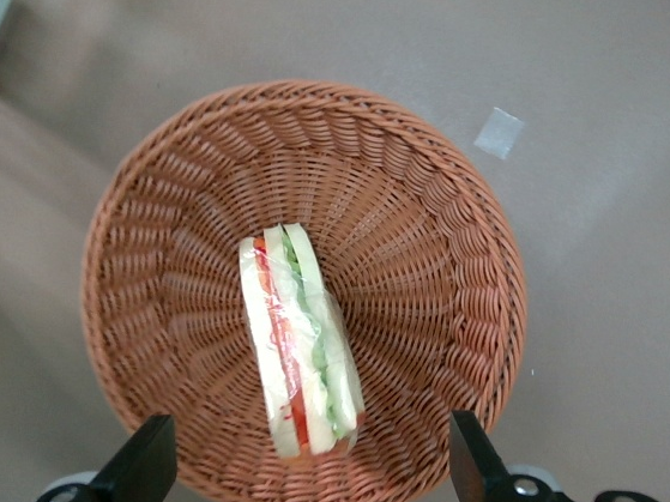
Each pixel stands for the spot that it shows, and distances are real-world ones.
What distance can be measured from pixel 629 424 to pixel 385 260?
221mm

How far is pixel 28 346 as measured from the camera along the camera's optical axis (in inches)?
15.35

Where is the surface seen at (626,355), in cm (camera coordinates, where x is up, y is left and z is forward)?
(-7.6, -21.3, 33.4)

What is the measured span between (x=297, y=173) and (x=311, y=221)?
3.5cm

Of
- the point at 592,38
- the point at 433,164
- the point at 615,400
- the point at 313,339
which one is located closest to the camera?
the point at 313,339

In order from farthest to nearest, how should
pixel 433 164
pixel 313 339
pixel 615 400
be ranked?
pixel 615 400 > pixel 433 164 > pixel 313 339

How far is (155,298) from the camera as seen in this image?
13.95 inches

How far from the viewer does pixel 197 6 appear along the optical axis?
1.116 feet

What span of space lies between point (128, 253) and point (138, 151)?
75 millimetres

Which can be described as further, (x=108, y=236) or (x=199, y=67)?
(x=199, y=67)

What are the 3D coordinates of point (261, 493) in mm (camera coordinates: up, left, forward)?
(-171, 52, 328)

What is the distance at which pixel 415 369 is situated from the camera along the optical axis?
1.110 feet

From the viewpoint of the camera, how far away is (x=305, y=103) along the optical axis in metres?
0.281

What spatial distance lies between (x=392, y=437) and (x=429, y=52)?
0.276 meters

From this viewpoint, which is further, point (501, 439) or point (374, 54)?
point (501, 439)

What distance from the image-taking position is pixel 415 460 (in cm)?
31.3

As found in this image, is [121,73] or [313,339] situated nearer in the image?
[313,339]

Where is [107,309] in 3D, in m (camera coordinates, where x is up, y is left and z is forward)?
(-0.041, 0.157, 0.324)

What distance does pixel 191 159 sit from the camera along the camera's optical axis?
316mm

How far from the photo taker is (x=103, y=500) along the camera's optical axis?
0.351 ft

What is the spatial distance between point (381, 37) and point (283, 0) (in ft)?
0.249

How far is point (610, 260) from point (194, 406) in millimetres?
325

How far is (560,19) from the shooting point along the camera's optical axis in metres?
0.313
